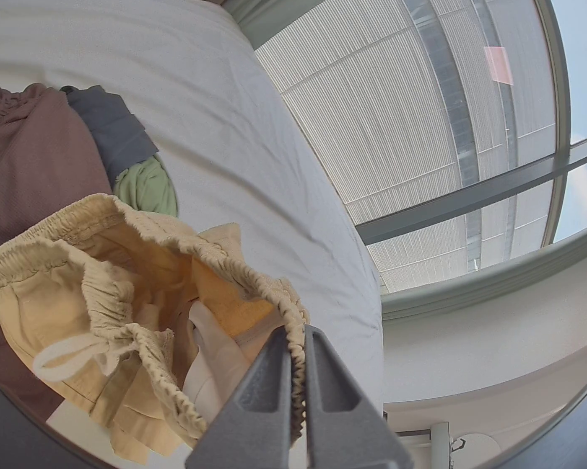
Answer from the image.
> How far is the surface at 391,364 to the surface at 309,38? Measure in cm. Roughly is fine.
246
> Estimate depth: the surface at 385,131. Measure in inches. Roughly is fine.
42
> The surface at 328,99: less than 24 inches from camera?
No
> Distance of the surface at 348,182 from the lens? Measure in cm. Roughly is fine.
134
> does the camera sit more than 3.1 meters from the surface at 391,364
No
